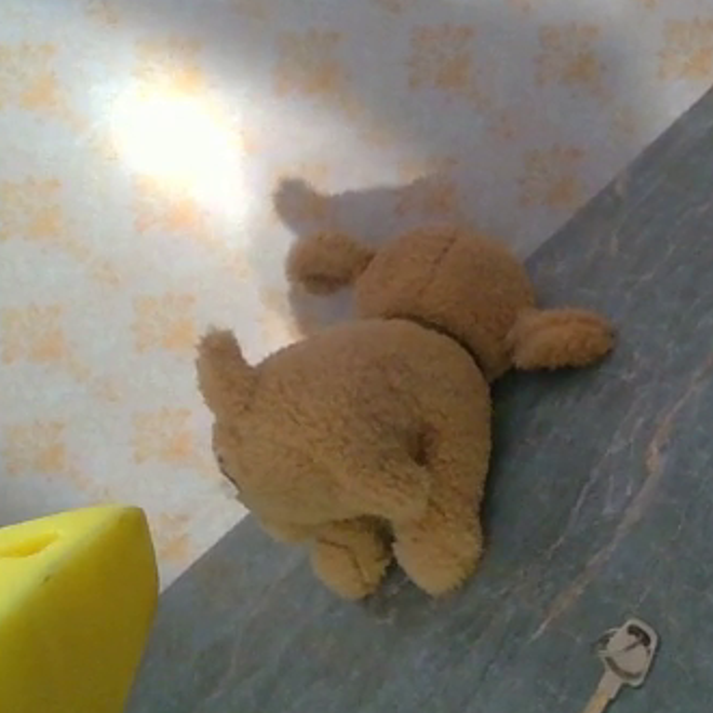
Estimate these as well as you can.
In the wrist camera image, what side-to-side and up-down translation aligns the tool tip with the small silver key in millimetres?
right by 58 mm and down by 227 mm
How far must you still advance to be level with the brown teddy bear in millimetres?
about 258 mm
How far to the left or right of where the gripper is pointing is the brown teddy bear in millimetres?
left by 67 mm
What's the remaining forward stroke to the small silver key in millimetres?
about 166 mm
